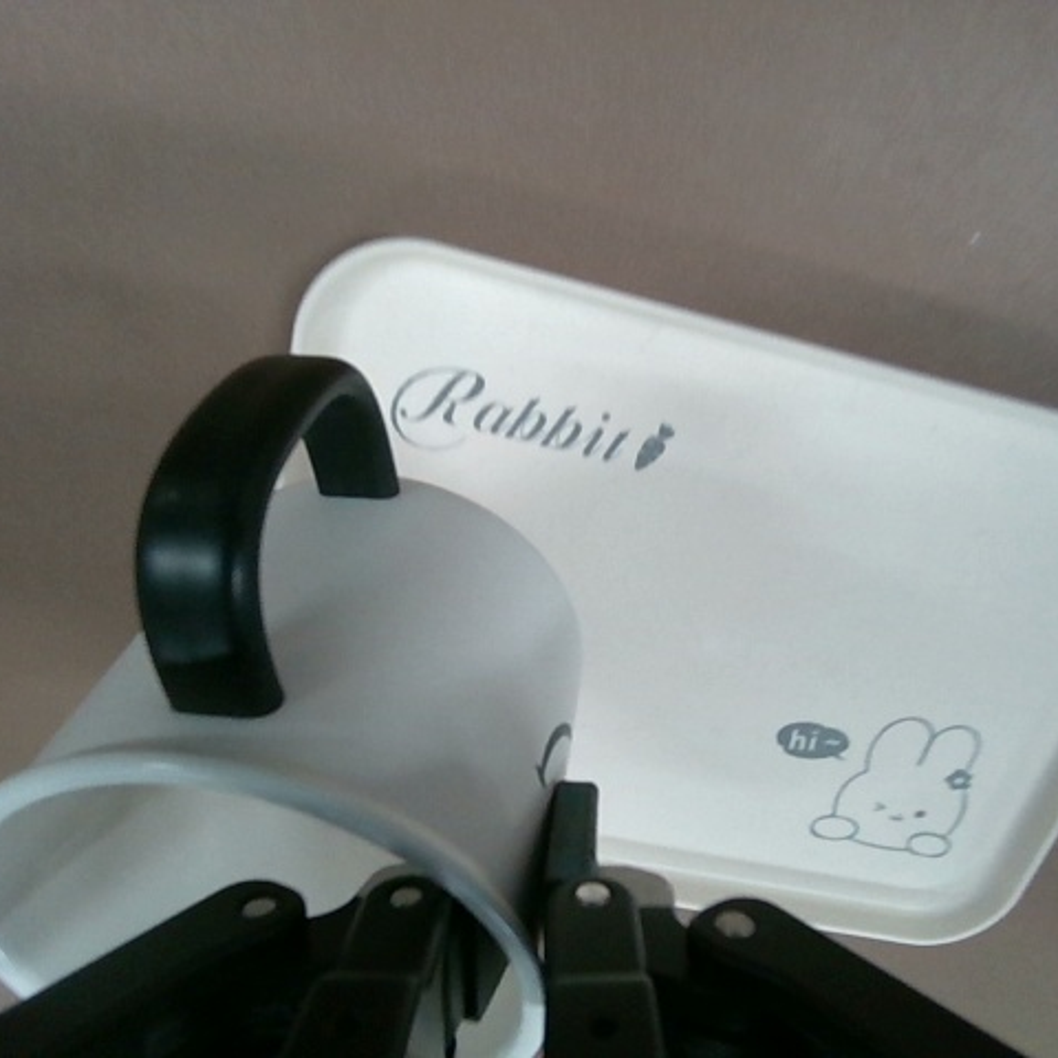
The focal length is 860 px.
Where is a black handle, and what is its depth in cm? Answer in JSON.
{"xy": [245, 532], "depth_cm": 10.6}
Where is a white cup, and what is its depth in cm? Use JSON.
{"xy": [384, 640], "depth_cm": 13.3}
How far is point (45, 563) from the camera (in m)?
0.28
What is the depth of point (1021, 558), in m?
0.29
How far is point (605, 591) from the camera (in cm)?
29.0
